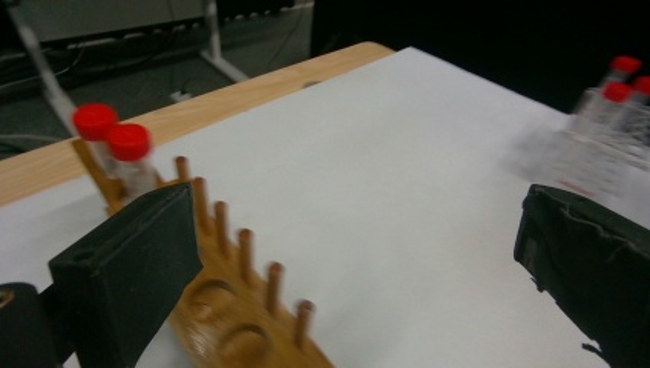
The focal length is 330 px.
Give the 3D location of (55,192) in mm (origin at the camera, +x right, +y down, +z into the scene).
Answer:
(-249, 7, 305)

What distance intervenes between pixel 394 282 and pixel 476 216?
130mm

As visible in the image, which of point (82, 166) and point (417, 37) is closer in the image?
point (82, 166)

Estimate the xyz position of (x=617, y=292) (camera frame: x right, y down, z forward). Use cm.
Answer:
(5.4, 2.0, 6.1)

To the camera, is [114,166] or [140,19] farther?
[140,19]

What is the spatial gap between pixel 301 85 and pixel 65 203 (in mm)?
361

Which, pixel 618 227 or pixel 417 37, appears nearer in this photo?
pixel 618 227

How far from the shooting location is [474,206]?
0.359m

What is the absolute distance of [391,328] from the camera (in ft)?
0.825

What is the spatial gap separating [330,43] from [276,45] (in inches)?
25.16

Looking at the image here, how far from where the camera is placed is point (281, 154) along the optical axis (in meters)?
0.382

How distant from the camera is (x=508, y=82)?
101.7cm

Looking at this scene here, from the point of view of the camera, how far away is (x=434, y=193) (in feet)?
1.202

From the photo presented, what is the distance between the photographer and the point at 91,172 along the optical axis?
0.214 m

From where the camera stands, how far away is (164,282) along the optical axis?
0.242 ft

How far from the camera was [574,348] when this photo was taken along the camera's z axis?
0.256m

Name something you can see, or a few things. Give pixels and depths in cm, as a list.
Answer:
- rack (230, 292): 16.7 cm

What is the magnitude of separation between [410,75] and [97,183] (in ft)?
1.641
